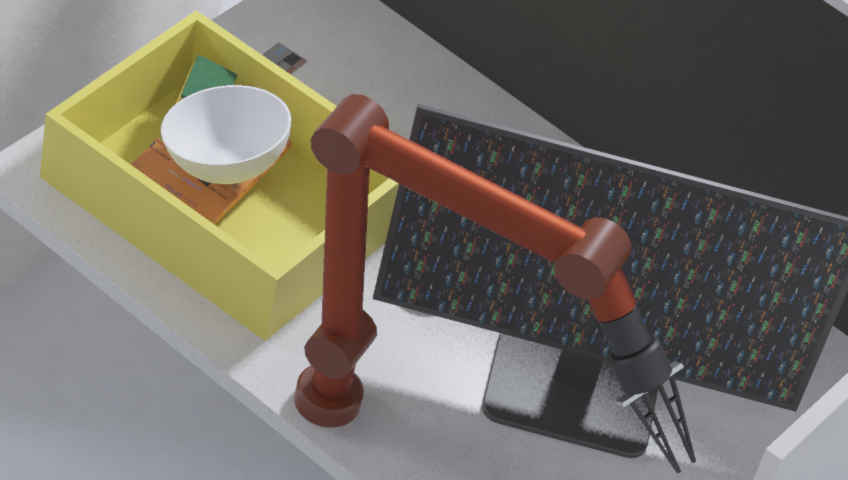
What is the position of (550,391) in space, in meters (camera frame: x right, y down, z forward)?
(0.164, 0.197, 3.530)

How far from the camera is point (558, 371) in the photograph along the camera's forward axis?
11.585 feet

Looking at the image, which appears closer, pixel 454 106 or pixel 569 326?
pixel 569 326

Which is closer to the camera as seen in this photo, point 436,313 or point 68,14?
point 436,313

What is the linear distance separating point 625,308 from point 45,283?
4.790ft

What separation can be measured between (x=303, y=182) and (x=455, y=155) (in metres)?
0.484

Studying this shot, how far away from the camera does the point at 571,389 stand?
3.538 m

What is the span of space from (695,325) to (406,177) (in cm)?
49.5

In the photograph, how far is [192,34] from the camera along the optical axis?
12.295ft

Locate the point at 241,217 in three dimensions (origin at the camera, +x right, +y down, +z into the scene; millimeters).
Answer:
(-246, -30, 3656)

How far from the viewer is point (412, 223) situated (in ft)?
11.084

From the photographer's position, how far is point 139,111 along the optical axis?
3749mm

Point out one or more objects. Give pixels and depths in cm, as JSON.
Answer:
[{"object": "bowl", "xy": [227, 133], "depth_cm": 364.9}]

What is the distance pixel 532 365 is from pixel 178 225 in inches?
19.55

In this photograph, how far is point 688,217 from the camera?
3278mm

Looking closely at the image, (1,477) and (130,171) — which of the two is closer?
(130,171)

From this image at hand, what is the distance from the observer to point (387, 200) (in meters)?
3.590

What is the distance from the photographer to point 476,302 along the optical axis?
11.338 ft
